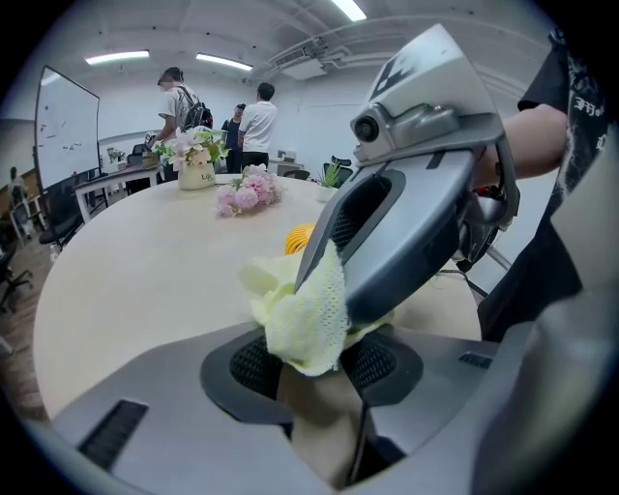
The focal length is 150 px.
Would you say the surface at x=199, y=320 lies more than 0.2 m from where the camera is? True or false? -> False
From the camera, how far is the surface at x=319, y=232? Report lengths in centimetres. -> 10.8
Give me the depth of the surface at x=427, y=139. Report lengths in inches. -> 2.5
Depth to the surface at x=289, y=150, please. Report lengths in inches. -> 138.0
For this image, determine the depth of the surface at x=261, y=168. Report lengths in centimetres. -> 31.0
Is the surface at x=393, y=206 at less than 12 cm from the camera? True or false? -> True
